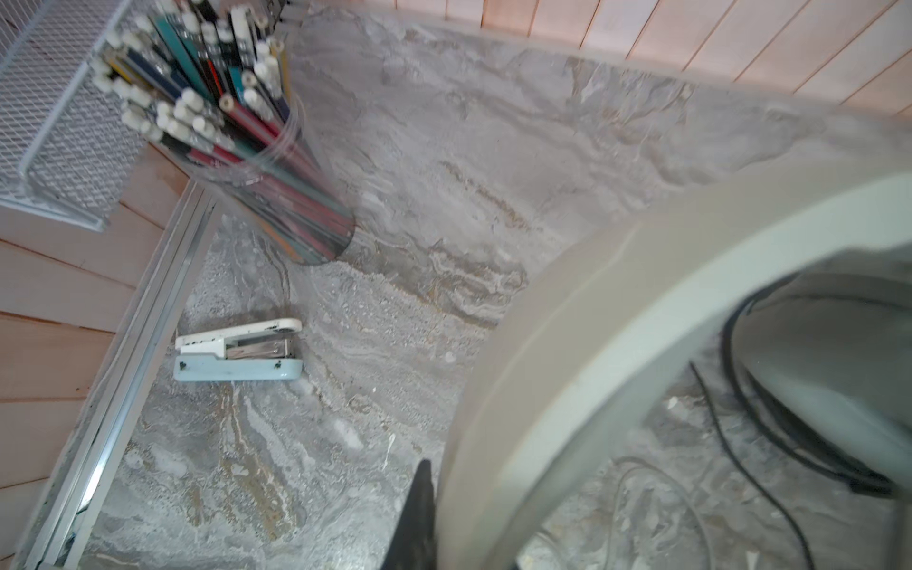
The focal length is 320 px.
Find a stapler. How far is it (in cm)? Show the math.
Position in the image: (248, 351)
Edges: (179, 351), (293, 349)
Apparent size = sqrt((293 - 179)^2 + (351 - 349)^2) = 114 px
Actual size ≈ 9.5 cm
Distance = focal length * actual size / apparent size = 320 * 9.5 / 114 = 26.7 cm
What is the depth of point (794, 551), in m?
0.279
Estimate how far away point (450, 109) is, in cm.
38.0
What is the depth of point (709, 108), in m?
0.392
